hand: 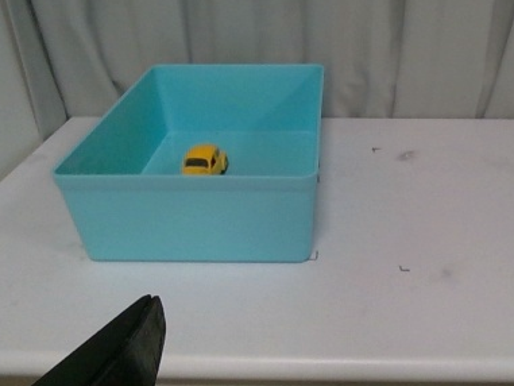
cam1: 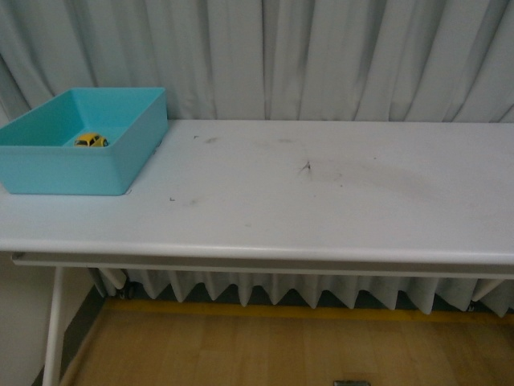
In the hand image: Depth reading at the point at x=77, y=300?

19.8 inches

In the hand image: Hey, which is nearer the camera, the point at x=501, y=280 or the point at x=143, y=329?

the point at x=143, y=329

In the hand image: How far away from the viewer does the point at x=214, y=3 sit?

27.7 inches

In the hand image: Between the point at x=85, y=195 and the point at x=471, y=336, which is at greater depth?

the point at x=85, y=195

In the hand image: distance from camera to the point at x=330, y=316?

18.1 inches

